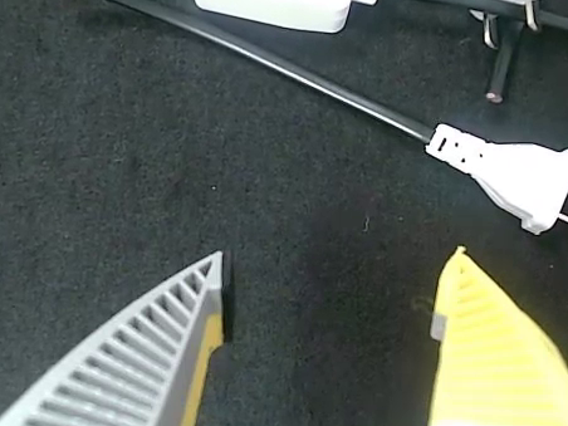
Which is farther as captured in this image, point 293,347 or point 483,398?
point 293,347

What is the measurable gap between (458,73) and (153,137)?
0.314 ft

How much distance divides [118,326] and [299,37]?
0.11 metres

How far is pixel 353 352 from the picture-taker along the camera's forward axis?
0.544 ft

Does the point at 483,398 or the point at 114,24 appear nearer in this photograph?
the point at 483,398

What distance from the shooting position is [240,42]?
0.18 meters

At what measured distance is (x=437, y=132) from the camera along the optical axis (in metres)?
0.16

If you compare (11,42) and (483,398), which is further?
(11,42)

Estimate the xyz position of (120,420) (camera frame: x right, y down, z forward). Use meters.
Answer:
(-0.023, 0.029, 0.083)

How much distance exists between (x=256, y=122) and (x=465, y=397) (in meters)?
0.10

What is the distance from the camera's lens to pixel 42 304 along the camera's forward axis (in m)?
0.17

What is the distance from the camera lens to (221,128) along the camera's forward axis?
0.574 ft

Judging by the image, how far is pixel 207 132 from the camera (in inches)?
6.89

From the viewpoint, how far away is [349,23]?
178 mm

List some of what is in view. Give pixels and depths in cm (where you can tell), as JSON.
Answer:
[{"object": "white two-prong plug", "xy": [517, 180], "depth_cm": 16.0}, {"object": "thin black cord", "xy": [249, 53]}]

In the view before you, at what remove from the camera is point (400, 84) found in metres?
0.18

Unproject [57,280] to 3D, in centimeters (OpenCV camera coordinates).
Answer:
(-6.8, 2.0, 17.0)
